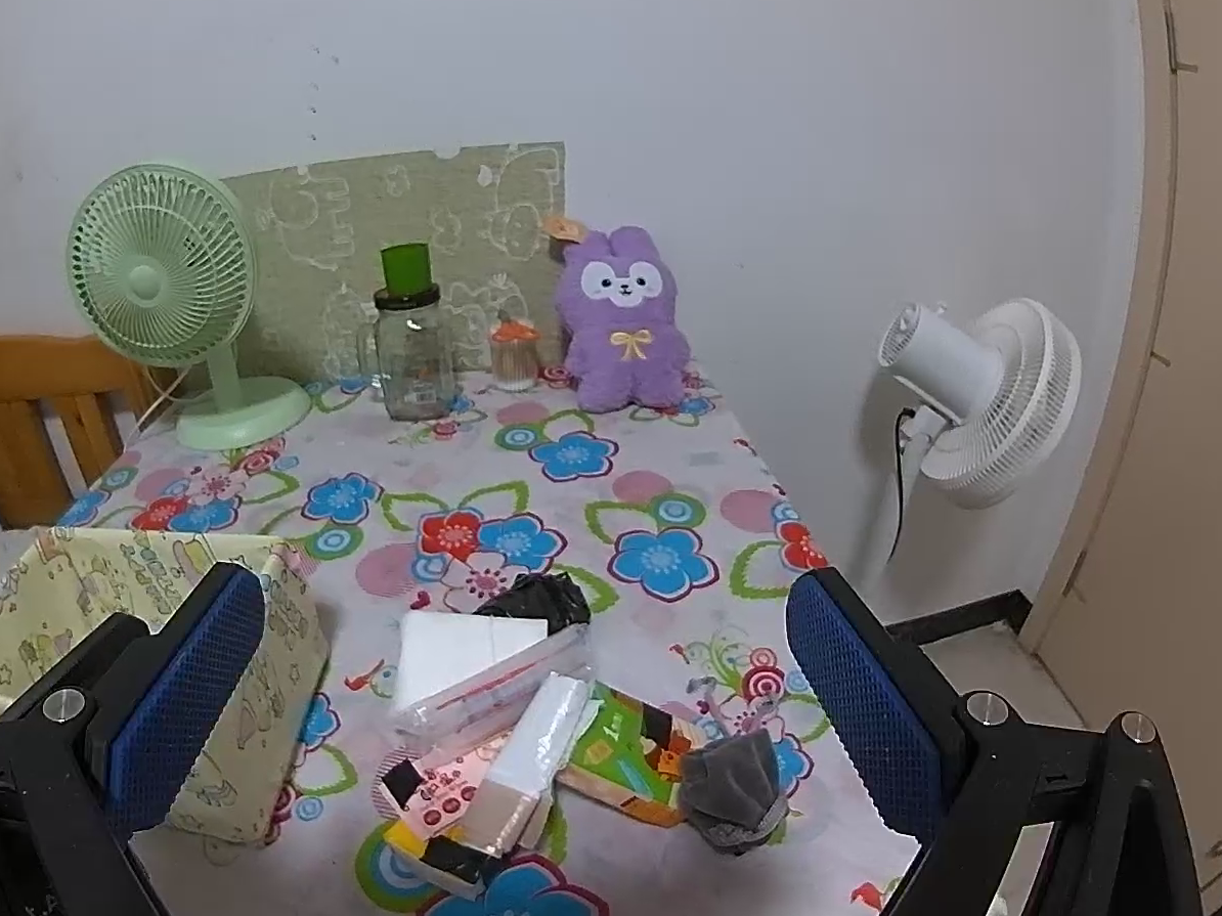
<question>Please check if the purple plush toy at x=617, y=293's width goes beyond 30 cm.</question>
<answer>no</answer>
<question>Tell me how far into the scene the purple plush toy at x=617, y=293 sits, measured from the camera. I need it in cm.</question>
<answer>69.0 cm</answer>
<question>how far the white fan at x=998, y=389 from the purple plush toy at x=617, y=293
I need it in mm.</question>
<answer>504 mm</answer>
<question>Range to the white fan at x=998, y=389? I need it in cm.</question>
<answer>62.5 cm</answer>
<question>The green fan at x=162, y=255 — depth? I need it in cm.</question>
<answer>52.5 cm</answer>
